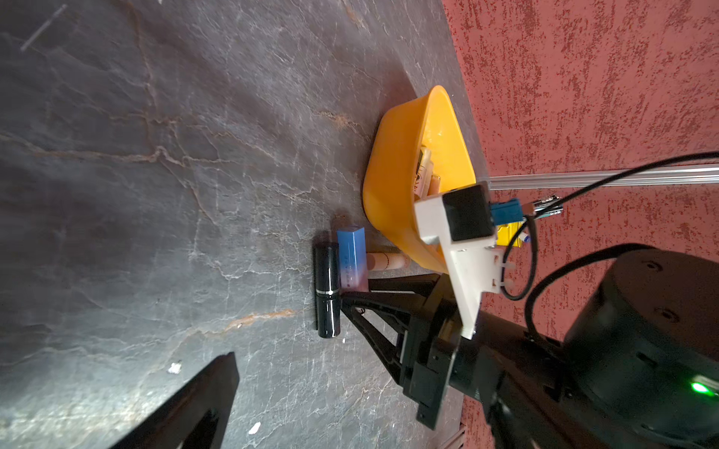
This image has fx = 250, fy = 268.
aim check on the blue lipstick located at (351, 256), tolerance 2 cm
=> No.
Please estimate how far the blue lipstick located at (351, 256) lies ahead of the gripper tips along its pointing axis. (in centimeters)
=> About 12.6 cm.
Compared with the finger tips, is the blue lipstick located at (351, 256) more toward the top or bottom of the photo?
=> Top.
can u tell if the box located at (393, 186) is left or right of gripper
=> Right.
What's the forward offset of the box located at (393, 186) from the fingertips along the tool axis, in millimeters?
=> About 162 mm.
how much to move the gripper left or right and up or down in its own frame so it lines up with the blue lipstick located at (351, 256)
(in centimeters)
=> Left by 0.4 cm, then down by 3.9 cm.
